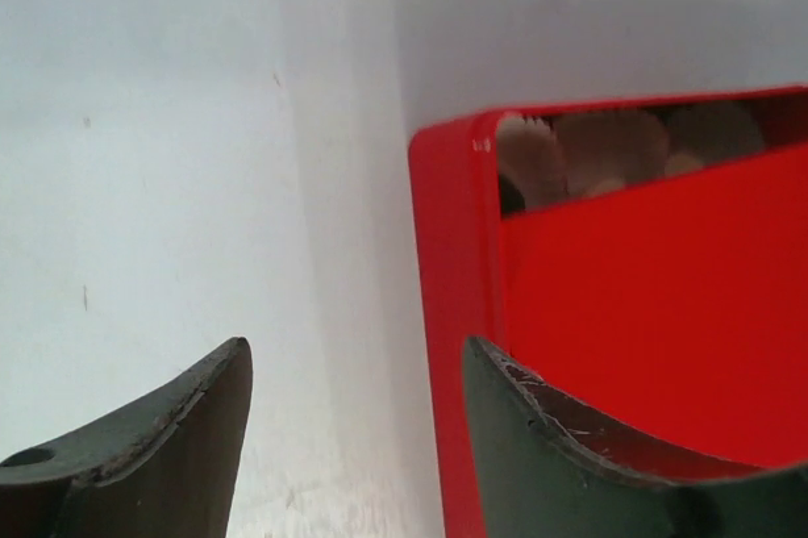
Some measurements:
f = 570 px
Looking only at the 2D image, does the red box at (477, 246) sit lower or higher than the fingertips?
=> higher
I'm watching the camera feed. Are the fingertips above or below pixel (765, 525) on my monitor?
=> above
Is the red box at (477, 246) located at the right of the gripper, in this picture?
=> yes
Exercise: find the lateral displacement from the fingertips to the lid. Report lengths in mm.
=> 153 millimeters right
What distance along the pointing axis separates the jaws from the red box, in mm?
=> 70 millimeters
